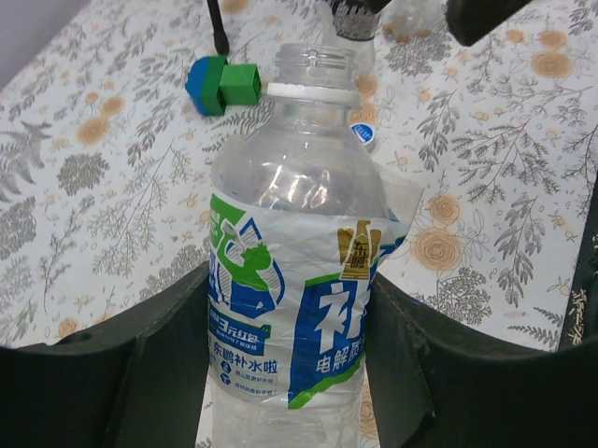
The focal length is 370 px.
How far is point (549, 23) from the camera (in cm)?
42.3
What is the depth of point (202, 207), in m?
0.375
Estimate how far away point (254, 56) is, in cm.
46.1
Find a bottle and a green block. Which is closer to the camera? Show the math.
Bottle: pixel (300, 212), depth ≈ 9.9 cm
Green block: pixel (239, 81), depth ≈ 40.2 cm
Comparison: 9.9 < 40.2
Closer: bottle
